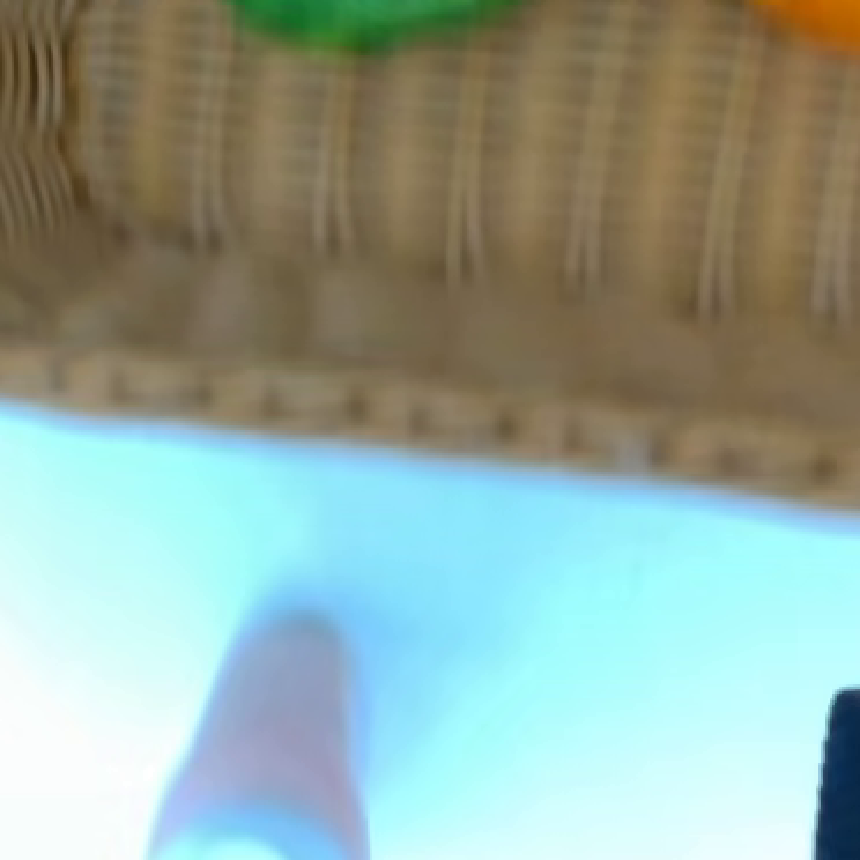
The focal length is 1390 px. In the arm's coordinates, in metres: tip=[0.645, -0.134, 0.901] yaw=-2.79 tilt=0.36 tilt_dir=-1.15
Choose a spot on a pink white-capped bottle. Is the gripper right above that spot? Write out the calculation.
Pink white-capped bottle: pixel (257, 856)
Spot straight below the gripper: (286, 545)
Error right in the image: about -0.005 m
Error up in the image: about -0.027 m
Image right, in the arm's axes = (cos(yaw), sin(yaw)) = (cos(-2.79), sin(-2.79)) = (-0.939, -0.344)
Image up, in the arm's axes = (-sin(yaw), cos(yaw)) = (0.344, -0.939)
Move = error right * image right + error up * image up = -0.005 * (-0.939, -0.344) + (-0.027) * (0.344, -0.939) = (-0.005, 0.027) m
New position = tip + move = (0.645, -0.134) + (-0.005, 0.027) = (0.640, -0.107) m
Distance to move = sqrt((-0.005)^2 + 0.027^2) = 0.027 m
Lined up (within 0.02 m)? 0.027 >= 0.02, so no
